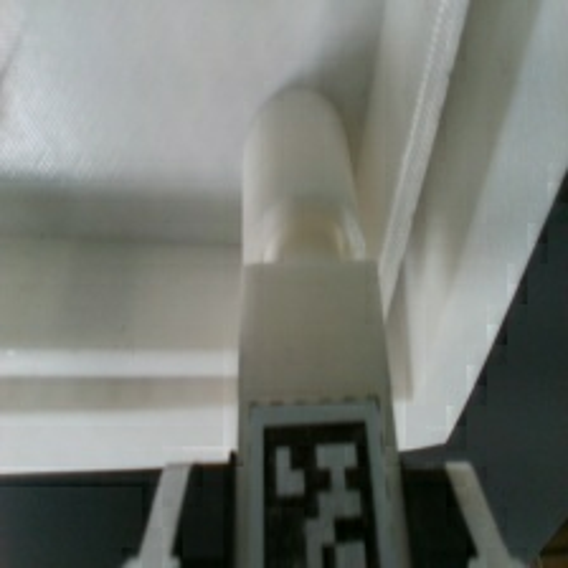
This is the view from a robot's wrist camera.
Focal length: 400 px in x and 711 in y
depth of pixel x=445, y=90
approx. 3.8 inches
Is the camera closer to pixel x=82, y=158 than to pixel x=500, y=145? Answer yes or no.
no
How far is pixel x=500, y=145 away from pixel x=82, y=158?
approx. 4.4 inches
